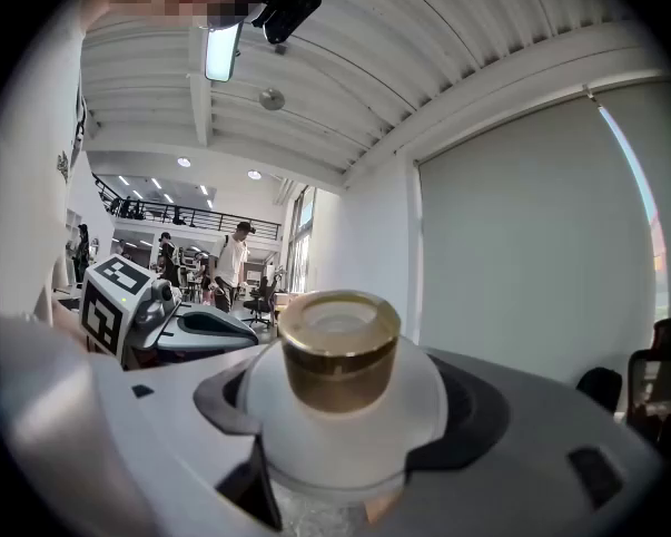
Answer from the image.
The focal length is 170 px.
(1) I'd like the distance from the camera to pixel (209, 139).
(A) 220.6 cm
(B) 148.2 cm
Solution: B
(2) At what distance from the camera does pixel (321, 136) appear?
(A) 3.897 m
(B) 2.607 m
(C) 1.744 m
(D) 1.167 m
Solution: C
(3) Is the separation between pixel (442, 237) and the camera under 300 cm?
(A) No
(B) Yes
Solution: B
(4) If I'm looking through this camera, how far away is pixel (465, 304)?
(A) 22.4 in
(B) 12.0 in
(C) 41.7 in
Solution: C
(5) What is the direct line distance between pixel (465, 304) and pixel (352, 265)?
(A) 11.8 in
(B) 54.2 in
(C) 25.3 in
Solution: B
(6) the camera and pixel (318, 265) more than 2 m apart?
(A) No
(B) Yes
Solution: B
